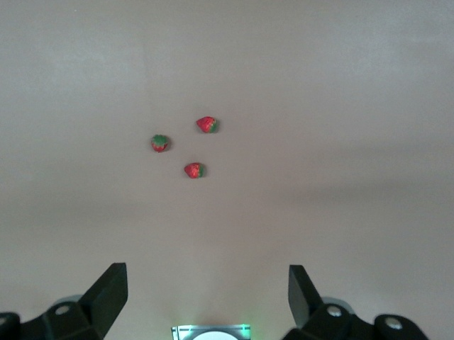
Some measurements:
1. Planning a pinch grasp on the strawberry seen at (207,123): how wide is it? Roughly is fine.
about 32 mm
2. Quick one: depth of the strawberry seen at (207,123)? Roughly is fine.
about 518 mm
